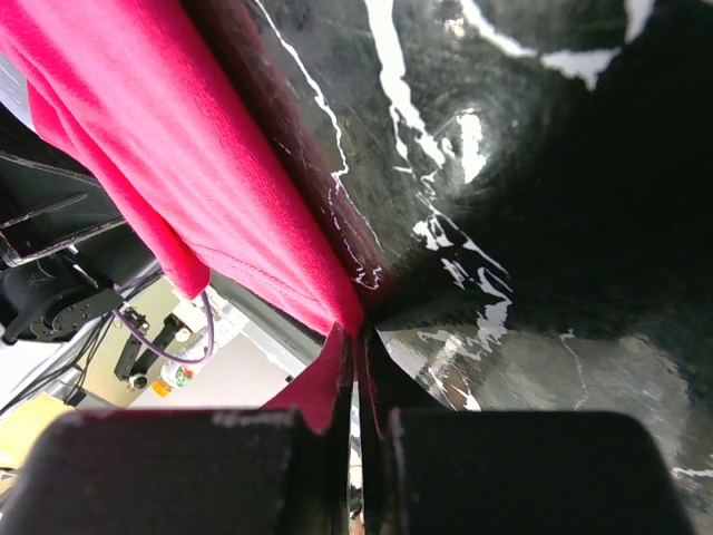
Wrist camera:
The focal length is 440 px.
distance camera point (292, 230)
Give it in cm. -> 10.3 cm
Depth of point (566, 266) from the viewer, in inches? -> 2.2 in
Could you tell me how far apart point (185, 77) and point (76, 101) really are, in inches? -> 2.8 in
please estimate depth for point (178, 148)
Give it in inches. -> 4.3 in
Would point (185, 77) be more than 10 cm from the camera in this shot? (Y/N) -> N
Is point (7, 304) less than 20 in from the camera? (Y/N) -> Y
